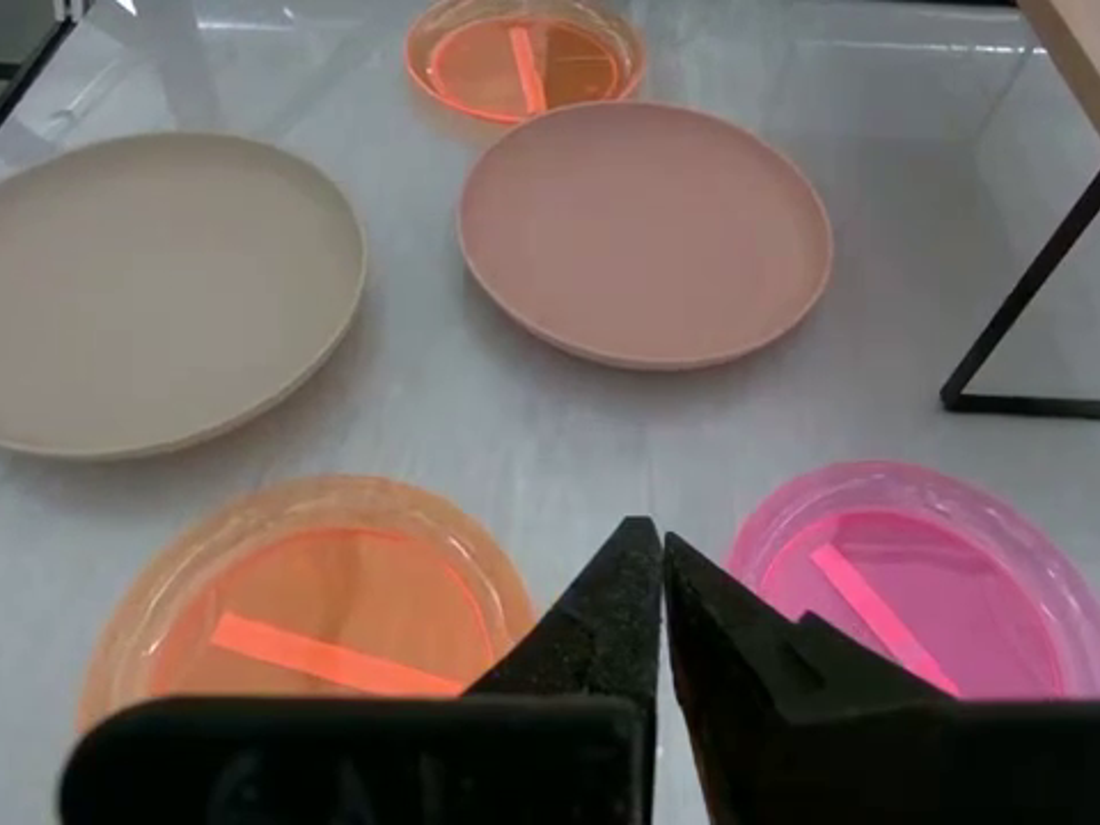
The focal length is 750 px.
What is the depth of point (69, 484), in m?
0.302
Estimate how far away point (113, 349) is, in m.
0.330
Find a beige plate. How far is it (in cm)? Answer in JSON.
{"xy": [127, 301], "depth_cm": 34.6}
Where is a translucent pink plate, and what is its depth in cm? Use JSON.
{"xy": [881, 548], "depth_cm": 30.9}
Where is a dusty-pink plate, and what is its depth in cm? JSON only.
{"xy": [647, 230], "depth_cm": 40.2}
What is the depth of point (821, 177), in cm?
44.7
